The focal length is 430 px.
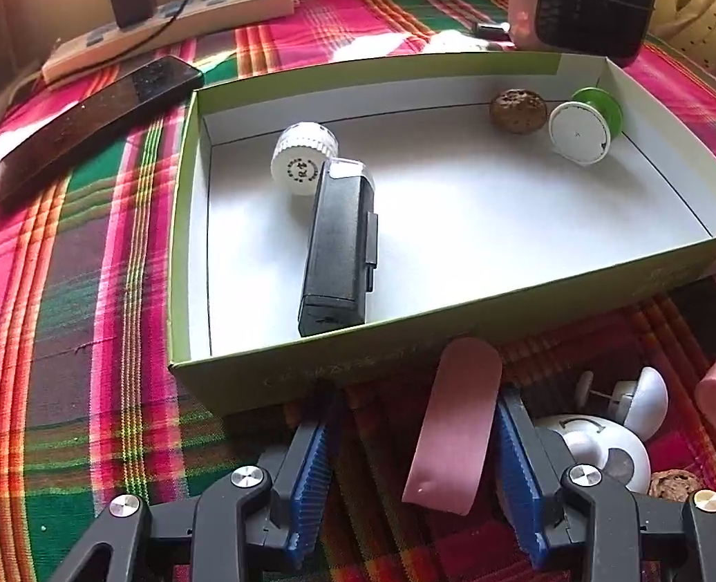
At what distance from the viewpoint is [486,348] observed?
11.4cm

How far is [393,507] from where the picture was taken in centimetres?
11.1

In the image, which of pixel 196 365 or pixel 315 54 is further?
pixel 315 54

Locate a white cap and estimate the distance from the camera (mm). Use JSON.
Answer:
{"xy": [303, 155], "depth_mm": 162}

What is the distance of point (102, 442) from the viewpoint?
12.4 cm

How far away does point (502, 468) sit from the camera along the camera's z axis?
0.10 meters

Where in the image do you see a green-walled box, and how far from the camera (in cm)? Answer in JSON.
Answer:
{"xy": [193, 204], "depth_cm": 15.4}

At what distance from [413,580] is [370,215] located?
0.12 metres

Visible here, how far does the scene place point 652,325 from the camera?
0.14 meters

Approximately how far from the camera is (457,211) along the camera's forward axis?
0.17m

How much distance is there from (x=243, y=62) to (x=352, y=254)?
222 millimetres

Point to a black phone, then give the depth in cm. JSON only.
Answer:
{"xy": [96, 124], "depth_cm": 21.9}

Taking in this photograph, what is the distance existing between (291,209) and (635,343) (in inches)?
5.85

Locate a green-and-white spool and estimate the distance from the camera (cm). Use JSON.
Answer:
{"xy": [583, 128], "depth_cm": 17.6}

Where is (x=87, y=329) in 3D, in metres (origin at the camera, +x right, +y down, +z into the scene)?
(-0.112, 0.016, 0.149)

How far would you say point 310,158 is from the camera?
0.16 meters

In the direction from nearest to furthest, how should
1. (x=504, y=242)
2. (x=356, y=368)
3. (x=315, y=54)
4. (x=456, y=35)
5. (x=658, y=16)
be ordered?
(x=356, y=368), (x=504, y=242), (x=315, y=54), (x=456, y=35), (x=658, y=16)

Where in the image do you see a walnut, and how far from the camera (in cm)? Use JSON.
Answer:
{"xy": [517, 110], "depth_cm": 18.8}

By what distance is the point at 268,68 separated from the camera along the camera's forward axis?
0.847ft

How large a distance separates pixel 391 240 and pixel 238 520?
120 mm

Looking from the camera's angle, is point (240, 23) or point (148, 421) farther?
point (240, 23)

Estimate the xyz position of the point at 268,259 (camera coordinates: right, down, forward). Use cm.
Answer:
(-3.5, -1.2, 16.2)
